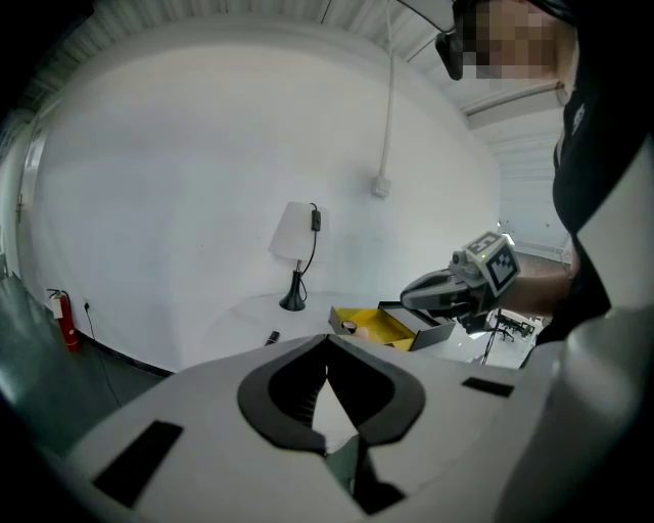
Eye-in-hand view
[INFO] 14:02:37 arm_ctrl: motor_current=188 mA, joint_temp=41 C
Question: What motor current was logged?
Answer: 188 mA

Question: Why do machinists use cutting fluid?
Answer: It cools and lubricates the cutting tool and the workpiece.

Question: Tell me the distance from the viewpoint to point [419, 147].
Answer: 29.8 inches.

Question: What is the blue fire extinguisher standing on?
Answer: It's red, and it's on the floor.

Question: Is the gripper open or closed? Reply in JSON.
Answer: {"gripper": "open"}

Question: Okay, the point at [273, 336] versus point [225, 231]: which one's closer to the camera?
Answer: The point at [273, 336].

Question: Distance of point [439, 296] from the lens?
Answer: 7.7 inches.

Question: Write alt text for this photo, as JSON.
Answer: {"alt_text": "Fisheye view past a gripper toward a white table by a plain wall, with a lamp, a box and a person at the right"}

